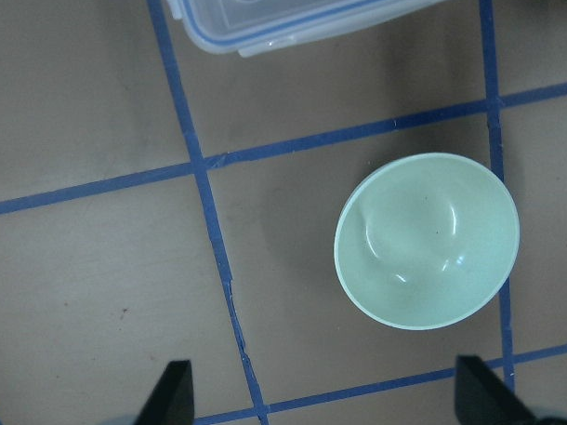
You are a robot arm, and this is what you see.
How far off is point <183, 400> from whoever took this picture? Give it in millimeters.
133 mm
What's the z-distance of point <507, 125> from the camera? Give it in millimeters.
341 mm
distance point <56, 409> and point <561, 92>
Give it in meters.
0.517 m
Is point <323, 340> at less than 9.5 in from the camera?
No
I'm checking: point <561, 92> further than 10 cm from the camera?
Yes
